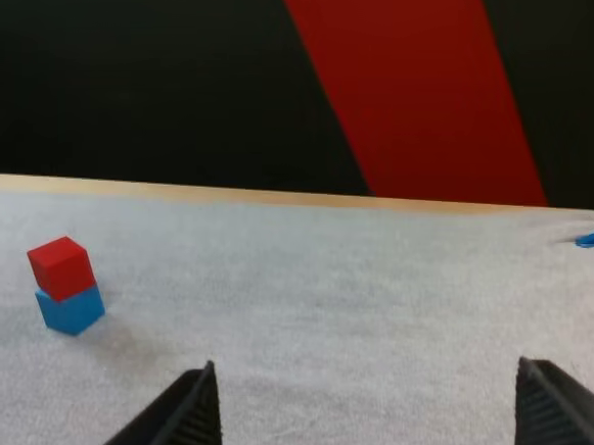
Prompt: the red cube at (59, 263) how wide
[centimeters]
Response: I'd estimate 4.8 centimeters.

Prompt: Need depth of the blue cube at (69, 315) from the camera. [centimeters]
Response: 57.7 centimeters from the camera.

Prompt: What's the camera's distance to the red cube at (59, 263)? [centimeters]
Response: I'd say 55.5 centimeters.

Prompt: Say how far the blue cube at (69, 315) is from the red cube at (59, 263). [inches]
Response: Around 2.1 inches.

